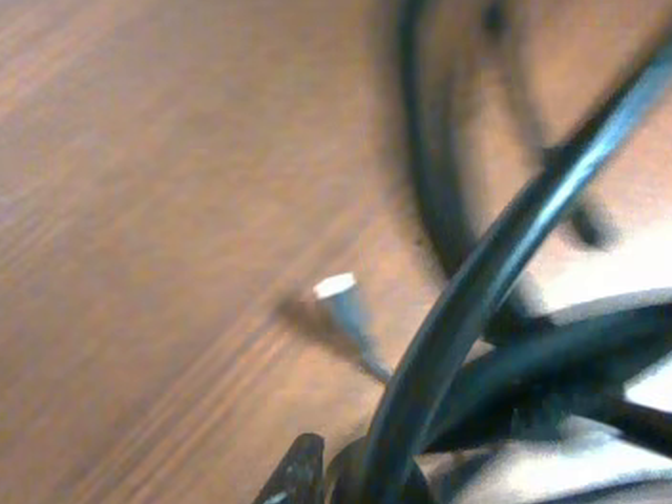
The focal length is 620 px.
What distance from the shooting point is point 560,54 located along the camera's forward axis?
1.687ft

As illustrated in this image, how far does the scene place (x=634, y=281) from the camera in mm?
431

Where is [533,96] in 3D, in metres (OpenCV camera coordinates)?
(0.160, -0.126, 0.494)

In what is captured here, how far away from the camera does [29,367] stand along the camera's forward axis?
0.387 metres

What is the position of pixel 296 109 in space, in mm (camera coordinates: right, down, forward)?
(-30, -109, 477)

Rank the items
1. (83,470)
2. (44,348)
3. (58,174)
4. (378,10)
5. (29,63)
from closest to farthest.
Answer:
(83,470)
(44,348)
(58,174)
(29,63)
(378,10)

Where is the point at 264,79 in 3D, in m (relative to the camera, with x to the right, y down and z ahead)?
(-0.055, -0.135, 0.486)

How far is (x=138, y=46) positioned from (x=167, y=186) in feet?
0.431

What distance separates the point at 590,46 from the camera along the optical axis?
520 mm

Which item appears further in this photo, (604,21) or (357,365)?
(604,21)

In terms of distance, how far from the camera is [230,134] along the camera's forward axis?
1.522ft

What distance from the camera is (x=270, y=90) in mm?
482

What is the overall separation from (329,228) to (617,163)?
232 millimetres

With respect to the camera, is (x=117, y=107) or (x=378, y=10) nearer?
(x=117, y=107)

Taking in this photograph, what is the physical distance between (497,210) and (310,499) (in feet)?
1.313

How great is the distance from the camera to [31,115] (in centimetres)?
46.3

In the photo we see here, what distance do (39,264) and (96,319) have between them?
0.188ft

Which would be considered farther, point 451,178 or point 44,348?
point 451,178

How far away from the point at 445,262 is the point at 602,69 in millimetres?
233

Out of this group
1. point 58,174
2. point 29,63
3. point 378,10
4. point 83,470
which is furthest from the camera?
point 378,10

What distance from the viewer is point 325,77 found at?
490 mm

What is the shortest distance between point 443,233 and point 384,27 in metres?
0.194

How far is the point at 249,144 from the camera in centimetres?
46.1
